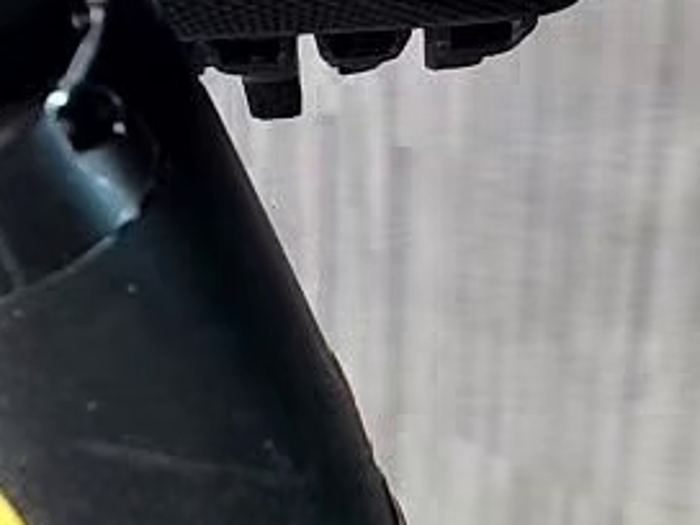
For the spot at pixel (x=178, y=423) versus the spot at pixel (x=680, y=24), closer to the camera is the spot at pixel (x=178, y=423).
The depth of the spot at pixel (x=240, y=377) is 0.082 m.
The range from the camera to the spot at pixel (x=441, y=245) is 0.825 m.
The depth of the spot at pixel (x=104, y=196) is 0.070 m.
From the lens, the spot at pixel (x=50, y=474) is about 0.078 m away.
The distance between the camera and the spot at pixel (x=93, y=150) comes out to 0.068 m.
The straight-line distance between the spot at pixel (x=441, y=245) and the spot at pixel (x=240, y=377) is 0.751 m.
